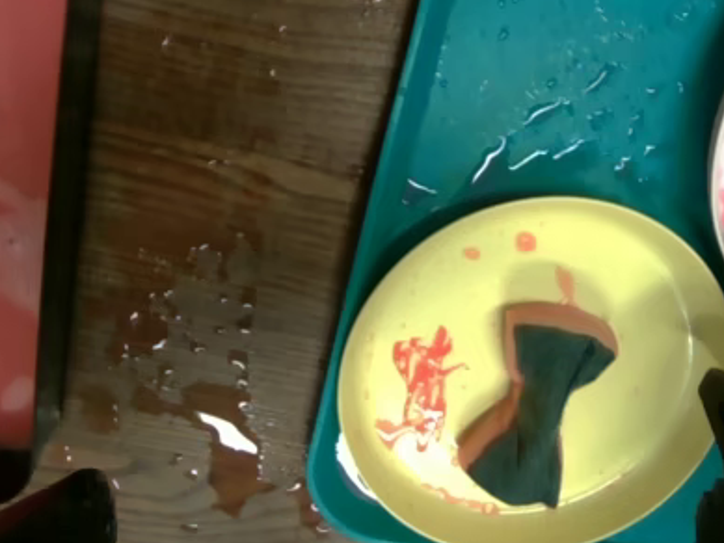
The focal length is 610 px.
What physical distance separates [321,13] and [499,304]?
147mm

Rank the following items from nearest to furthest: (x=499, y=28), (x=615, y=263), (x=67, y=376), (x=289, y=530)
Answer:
1. (x=499, y=28)
2. (x=615, y=263)
3. (x=67, y=376)
4. (x=289, y=530)

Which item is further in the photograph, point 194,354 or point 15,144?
point 194,354

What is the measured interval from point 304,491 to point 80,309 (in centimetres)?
14.1

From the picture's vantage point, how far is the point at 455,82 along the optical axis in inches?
9.91

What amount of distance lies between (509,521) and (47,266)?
249mm

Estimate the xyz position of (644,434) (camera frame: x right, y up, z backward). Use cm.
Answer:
(14.7, -8.5, -30.1)

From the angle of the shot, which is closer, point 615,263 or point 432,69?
point 432,69

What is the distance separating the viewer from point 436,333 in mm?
284

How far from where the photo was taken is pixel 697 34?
24.4 cm

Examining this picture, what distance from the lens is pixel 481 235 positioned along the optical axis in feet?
0.881

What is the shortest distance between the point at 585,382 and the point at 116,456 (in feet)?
0.753

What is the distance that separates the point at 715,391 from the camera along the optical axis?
0.254 meters

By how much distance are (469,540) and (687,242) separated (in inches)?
7.13

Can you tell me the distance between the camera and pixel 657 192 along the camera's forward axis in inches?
10.44

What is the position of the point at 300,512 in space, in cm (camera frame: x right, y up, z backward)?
(-3.2, -12.7, -31.7)

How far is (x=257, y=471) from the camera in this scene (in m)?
0.309

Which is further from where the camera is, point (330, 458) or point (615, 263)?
point (330, 458)

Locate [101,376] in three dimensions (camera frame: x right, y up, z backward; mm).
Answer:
(-123, -50, -293)

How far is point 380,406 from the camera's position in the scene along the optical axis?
29.5cm

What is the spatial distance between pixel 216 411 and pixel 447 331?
119 millimetres

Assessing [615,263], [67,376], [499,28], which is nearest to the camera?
[499,28]

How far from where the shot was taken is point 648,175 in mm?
263
